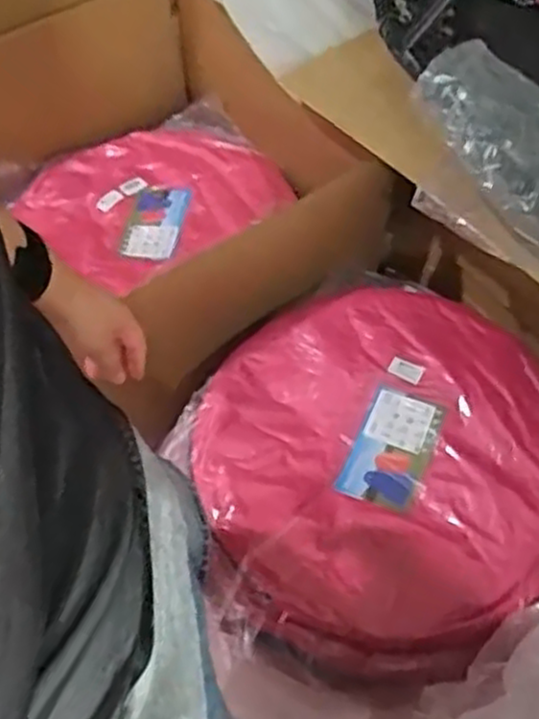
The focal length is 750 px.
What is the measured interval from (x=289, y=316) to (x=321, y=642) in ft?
1.633

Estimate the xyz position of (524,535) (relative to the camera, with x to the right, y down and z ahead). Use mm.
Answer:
(336, 231, 959)

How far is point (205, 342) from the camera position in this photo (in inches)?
49.96

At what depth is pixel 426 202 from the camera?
40.00 inches

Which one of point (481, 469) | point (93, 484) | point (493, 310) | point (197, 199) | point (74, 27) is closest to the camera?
point (93, 484)

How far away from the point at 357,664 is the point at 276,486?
250mm

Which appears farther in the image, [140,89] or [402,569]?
[140,89]

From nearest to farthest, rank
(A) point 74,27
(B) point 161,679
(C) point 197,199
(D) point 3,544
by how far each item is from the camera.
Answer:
(D) point 3,544 → (B) point 161,679 → (C) point 197,199 → (A) point 74,27

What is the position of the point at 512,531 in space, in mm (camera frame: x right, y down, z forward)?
(323, 227, 965)

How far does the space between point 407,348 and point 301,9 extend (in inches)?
22.97

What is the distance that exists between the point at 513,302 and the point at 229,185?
577 mm

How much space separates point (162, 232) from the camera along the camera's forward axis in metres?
1.424

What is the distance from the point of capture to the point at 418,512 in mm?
1004

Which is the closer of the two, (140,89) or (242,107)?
(242,107)

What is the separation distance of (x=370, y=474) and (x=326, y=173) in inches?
21.98

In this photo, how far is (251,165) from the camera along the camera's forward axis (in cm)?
143.2

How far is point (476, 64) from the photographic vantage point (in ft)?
2.992

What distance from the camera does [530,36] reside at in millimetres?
1204

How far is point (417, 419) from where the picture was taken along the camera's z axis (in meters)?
1.071

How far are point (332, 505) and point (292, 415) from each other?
6.04 inches

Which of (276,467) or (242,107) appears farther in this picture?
(242,107)

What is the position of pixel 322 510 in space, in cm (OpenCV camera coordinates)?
(7.3, 20.2, 99.8)

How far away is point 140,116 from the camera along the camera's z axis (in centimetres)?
169.9
